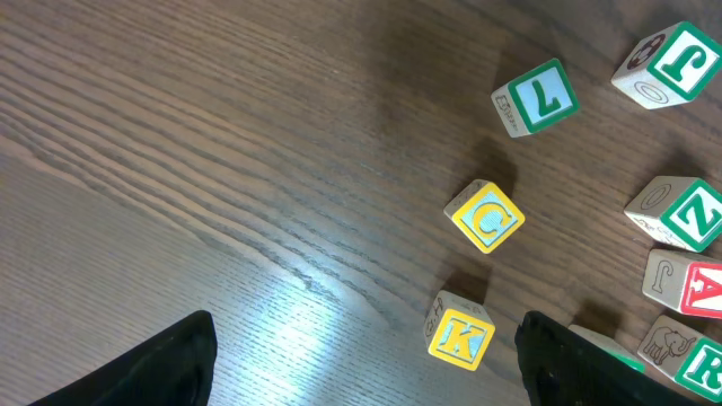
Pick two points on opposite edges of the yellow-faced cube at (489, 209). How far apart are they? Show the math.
Physical span ≈ 2.9 cm
Opposite edges: (465, 233), (505, 195)
Span in pixels = √((505 - 465)² + (233 - 195)²) = 55 px
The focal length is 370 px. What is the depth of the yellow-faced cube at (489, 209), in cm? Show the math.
Distance = focal length · physical span / span in pixels = 370 · 2.9 / 55 = 19.5 cm
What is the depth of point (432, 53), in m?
0.22
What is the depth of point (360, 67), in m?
0.22
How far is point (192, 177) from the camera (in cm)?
23.6
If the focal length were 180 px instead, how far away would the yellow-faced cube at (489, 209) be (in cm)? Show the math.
Distance = focal length · physical span / span in pixels = 180 · 2.9 / 55 = 9.5 cm
